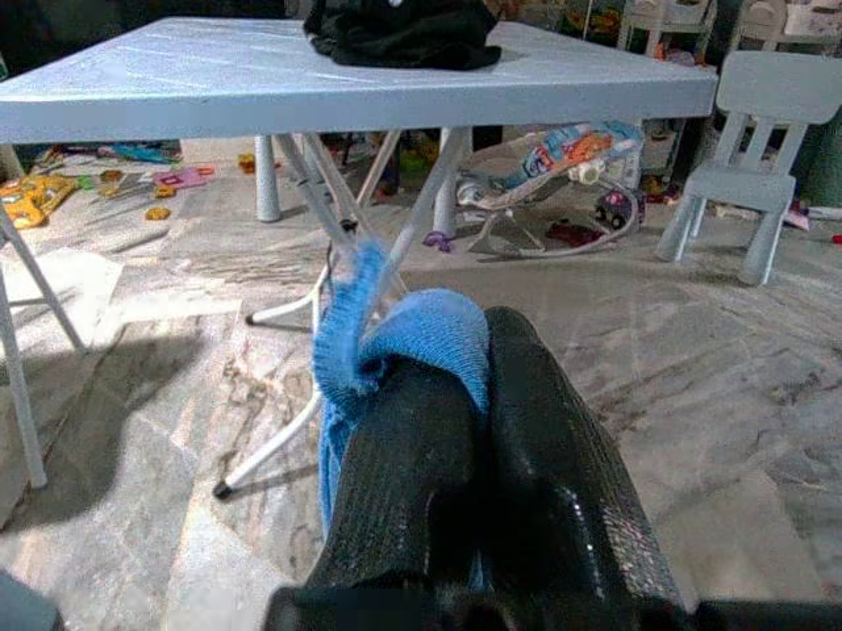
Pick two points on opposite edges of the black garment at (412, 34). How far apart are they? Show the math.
True size ≈ 22.4 cm
Edge pixels: (312, 34), (486, 34)
Apparent size = 486 - 312 = 174 px
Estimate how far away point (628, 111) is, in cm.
56.2
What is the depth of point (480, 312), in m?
0.08
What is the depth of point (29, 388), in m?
1.15
